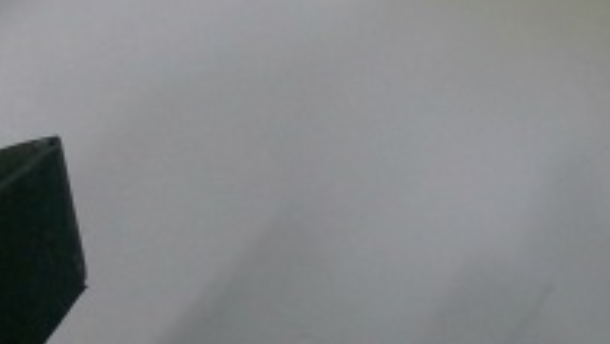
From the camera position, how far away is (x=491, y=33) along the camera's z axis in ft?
0.489

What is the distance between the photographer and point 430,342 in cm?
11.7

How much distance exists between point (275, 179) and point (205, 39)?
0.044 metres

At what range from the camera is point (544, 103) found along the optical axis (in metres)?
0.138

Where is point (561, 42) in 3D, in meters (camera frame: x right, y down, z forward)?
(0.060, -0.030, 0.146)

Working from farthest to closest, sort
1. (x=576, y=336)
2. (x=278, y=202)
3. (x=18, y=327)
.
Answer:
(x=278, y=202), (x=576, y=336), (x=18, y=327)

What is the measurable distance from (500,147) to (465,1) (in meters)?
0.042

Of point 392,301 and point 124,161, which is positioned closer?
point 392,301

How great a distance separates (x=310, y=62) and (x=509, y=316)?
73mm

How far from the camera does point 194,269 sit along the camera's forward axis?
5.10 inches

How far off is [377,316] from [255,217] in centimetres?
3.3

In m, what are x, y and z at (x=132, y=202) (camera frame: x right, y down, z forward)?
(-0.037, 0.007, 0.139)

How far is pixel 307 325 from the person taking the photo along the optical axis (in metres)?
0.122

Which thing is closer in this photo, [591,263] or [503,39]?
[591,263]

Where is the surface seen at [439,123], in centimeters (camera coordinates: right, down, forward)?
(3.0, -1.1, 13.9)

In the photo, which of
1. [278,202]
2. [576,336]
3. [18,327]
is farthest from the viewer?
[278,202]

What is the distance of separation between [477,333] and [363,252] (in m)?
0.027

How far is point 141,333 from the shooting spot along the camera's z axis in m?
0.125

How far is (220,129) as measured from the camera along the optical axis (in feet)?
0.475

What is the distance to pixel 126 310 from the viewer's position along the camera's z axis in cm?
12.7

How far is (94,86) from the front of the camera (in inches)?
6.09

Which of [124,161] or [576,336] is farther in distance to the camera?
[124,161]

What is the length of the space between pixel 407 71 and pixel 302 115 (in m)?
0.027
